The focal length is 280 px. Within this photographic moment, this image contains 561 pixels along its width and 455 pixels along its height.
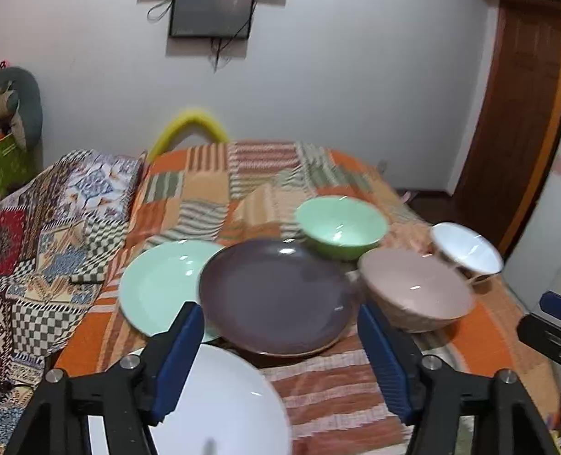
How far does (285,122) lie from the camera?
1.516 m

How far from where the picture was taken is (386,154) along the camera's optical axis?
1839 mm

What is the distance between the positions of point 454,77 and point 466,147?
2.032 ft

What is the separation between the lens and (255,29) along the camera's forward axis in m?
1.171

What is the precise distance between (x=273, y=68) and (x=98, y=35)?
3.143 ft

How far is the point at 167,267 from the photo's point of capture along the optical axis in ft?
1.242

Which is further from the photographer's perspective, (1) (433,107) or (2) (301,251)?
(1) (433,107)

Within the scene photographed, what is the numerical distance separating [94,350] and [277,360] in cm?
21.9

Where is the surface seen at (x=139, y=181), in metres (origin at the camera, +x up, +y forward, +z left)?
(0.126, 0.683, 0.379)

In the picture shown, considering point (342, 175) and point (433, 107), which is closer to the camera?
point (342, 175)

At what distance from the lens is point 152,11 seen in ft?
3.161

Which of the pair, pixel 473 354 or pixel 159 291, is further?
pixel 159 291

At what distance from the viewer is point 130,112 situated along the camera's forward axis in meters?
1.225

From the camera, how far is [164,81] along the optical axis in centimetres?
119.8

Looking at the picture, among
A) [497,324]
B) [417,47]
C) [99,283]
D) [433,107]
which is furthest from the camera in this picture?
[433,107]

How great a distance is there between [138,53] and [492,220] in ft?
8.281

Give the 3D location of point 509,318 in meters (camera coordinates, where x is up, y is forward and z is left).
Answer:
(-0.140, 0.314, -0.357)

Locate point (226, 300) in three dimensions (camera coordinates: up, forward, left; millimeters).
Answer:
(-86, 320, 64)

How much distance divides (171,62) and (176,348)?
146.5 centimetres

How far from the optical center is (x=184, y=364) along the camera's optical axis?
0.084 metres

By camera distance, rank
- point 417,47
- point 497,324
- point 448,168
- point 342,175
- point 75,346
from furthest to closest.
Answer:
point 448,168
point 417,47
point 342,175
point 497,324
point 75,346

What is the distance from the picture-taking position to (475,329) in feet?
0.968

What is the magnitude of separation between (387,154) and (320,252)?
1698 mm
